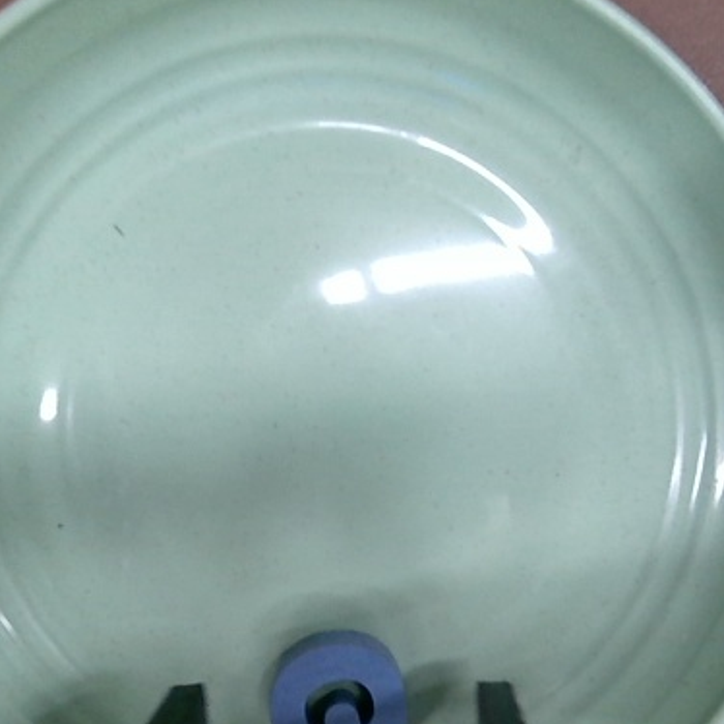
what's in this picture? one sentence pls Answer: A glossy pale green dish seen from close up, with a blue rounded object partly in frame between two dark gripper fingertips.
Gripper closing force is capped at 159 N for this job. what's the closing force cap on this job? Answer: The closing force is capped at 159 N.
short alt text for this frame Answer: Blue rounded piece on pale green dish
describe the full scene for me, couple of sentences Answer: A shiny pale green round dish with faint concentric ridges fills most of the view, with bright light reflections on its surface. A blue rounded piece with a hole in it sits at the bottom edge between two dark gripper tips. Small bits of a reddish-brown surface show at the upper corners.
